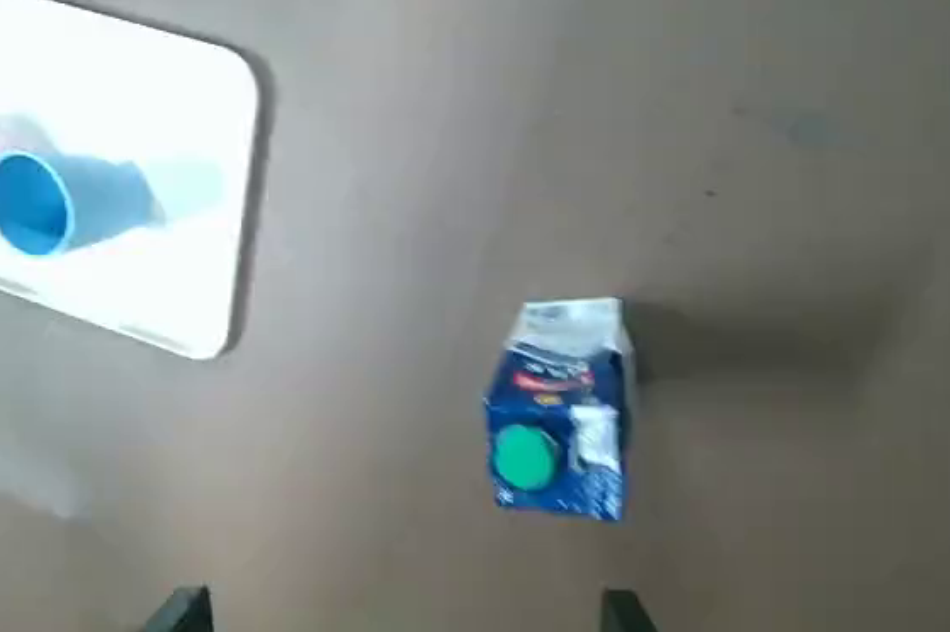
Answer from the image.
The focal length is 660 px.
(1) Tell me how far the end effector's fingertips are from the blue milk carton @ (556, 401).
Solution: Roughly 16.9 centimeters.
